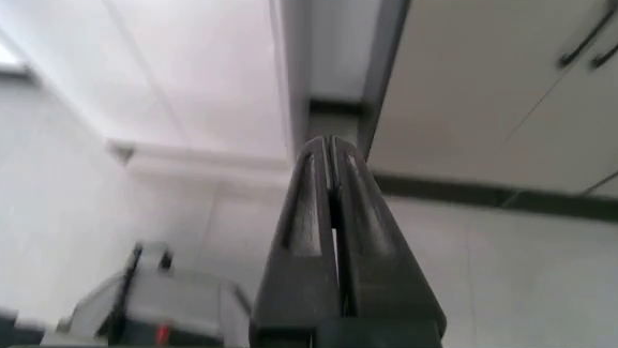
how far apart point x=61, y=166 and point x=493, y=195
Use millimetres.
1356 millimetres.
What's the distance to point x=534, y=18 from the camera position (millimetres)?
554 millimetres.
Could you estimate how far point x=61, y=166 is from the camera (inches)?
43.8 inches.
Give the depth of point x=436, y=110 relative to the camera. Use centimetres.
77.9 centimetres.
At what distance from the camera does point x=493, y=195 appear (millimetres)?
1086 millimetres.
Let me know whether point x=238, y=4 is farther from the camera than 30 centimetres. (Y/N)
Y.
